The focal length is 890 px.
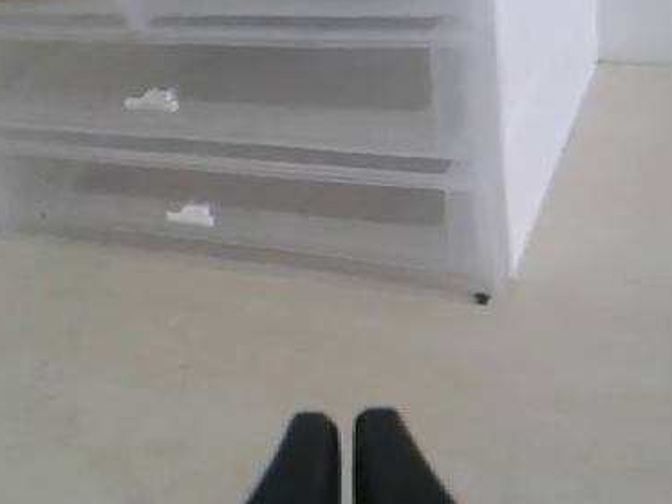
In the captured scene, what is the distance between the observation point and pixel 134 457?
1.370 ft

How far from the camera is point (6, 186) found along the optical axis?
566mm

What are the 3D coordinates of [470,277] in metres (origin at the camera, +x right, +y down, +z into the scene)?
(0.069, 0.013, 0.452)

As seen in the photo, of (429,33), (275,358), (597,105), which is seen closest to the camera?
(429,33)

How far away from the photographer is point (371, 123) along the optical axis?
43.0cm

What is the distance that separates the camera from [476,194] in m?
0.415

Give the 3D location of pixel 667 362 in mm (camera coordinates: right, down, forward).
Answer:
(148, 49, 398)

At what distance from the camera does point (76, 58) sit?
47.7cm

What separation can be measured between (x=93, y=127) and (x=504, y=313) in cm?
24.4

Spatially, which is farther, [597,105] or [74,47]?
[597,105]

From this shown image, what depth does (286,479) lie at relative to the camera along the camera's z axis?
0.320ft

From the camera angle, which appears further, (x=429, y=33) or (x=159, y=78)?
(x=159, y=78)

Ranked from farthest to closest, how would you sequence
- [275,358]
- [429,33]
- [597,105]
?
[597,105], [275,358], [429,33]

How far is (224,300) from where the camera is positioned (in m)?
0.492

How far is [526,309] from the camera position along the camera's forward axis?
440 millimetres

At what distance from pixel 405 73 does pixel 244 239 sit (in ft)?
0.504

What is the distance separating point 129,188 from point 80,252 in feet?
0.212

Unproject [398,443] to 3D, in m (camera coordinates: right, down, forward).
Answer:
(0.007, 0.023, 0.106)

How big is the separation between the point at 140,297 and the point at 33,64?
0.464 ft

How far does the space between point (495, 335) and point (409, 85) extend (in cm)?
12.7

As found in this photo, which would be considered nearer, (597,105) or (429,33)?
(429,33)

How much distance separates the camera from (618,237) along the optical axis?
0.469 metres

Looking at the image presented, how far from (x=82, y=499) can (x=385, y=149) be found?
0.696 feet
